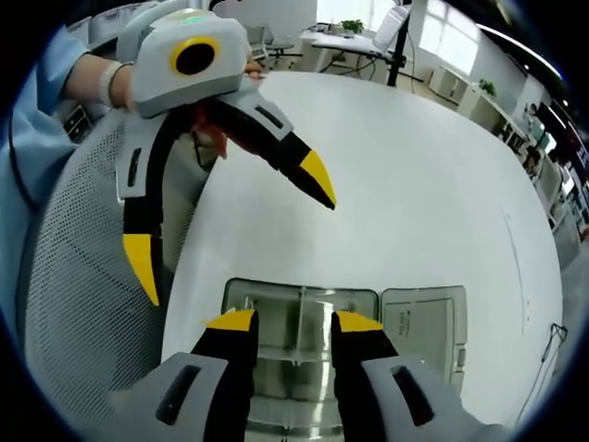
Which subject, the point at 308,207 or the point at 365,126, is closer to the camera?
the point at 308,207

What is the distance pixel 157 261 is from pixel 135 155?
6.7cm

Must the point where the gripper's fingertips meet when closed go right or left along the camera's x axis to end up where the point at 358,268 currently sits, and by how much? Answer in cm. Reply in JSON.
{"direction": "right", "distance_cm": 6.0}

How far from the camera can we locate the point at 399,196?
23.4 cm

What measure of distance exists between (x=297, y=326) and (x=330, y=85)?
1.780 ft

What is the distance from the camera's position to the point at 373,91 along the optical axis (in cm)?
41.8

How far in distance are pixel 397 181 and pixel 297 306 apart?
0.213 metres

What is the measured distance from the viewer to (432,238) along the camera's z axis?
204mm

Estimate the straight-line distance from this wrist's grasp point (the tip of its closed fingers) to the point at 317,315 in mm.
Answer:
47

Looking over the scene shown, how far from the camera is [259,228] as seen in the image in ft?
0.683

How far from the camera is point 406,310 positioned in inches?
5.46

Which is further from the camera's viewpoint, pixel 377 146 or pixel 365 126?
pixel 365 126

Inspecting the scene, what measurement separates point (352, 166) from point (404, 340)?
0.224 m

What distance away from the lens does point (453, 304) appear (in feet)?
0.449

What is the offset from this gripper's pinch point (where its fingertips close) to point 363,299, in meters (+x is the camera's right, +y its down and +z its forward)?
(0.048, -0.005, 0.009)

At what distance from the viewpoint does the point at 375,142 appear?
29.0 cm

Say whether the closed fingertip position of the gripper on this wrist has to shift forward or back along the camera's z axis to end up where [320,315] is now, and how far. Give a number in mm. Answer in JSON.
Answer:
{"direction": "forward", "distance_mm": 38}

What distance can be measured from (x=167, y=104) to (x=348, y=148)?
0.255 meters

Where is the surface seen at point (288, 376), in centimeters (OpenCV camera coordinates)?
(-0.6, 13.4, 13.5)

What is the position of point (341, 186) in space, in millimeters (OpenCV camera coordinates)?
(59, -49, 239)

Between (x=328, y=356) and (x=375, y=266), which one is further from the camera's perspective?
(x=375, y=266)

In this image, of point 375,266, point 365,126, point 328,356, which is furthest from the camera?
point 365,126

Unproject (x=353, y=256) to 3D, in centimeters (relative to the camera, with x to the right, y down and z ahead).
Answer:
(6.1, 3.2, 19.4)

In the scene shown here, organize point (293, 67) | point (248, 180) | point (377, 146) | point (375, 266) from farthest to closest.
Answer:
point (293, 67), point (377, 146), point (248, 180), point (375, 266)

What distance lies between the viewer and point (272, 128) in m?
0.130

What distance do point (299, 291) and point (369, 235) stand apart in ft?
0.366

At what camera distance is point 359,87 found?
42.7cm
